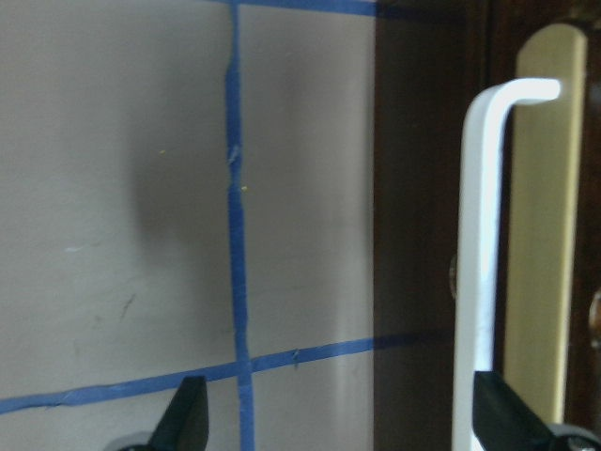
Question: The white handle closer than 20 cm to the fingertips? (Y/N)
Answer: Y.

